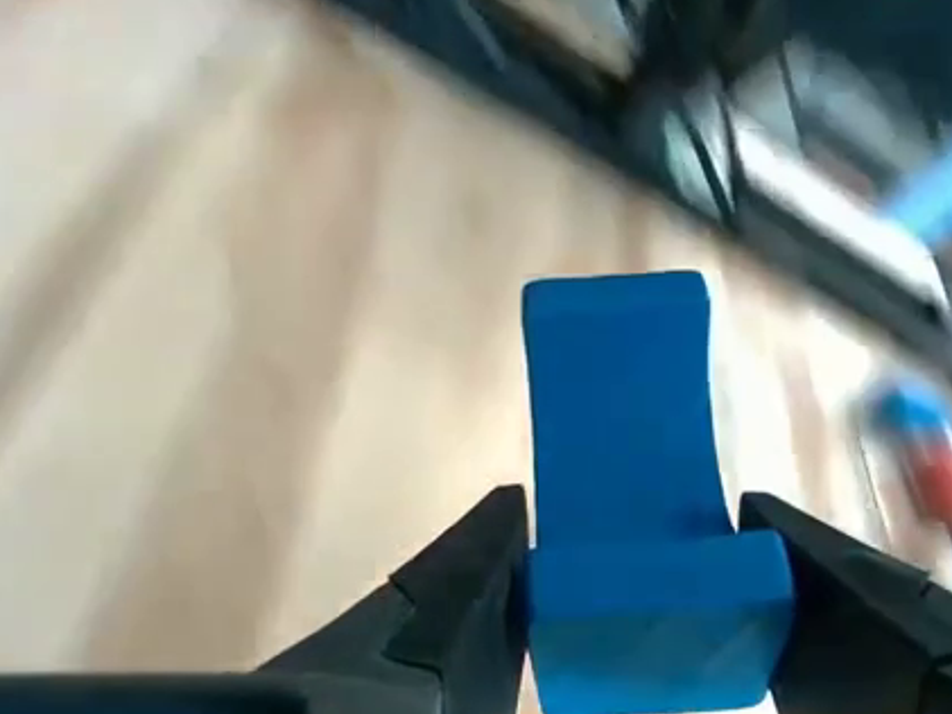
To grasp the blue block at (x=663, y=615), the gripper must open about 3.0 centimetres.
